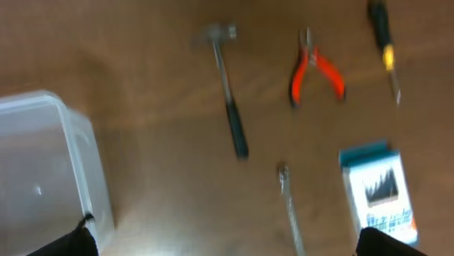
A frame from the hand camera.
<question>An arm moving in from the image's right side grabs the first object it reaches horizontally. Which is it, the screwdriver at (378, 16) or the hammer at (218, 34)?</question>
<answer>The screwdriver</answer>
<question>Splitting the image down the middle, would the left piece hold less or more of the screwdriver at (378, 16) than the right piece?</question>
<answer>Less</answer>
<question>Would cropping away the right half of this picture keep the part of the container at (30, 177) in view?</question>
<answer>Yes</answer>
